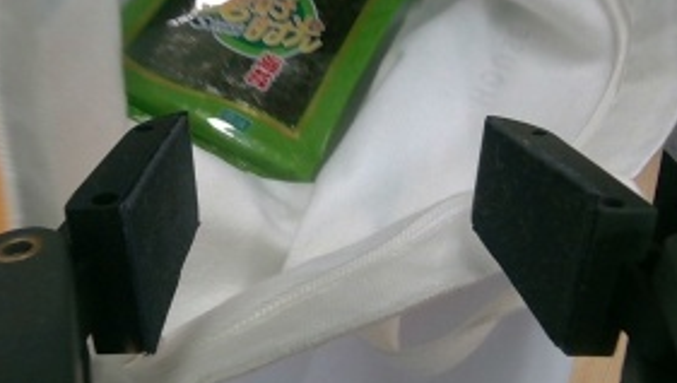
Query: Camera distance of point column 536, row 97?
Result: Roughly 212 mm.
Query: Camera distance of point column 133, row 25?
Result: Roughly 216 mm.
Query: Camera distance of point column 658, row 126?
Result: Roughly 156 mm.
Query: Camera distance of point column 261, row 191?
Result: Roughly 181 mm.
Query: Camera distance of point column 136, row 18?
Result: Roughly 217 mm.
